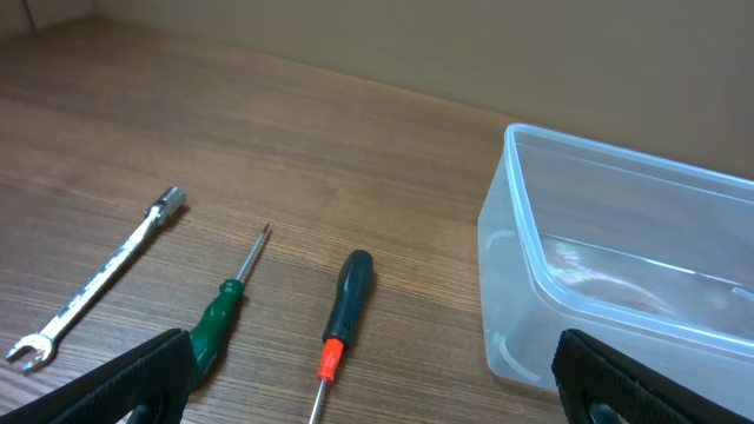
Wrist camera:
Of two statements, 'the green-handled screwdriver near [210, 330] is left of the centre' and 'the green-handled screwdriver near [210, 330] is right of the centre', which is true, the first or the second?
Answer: the first
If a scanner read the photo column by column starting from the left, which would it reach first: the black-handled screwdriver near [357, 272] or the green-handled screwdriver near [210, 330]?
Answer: the green-handled screwdriver
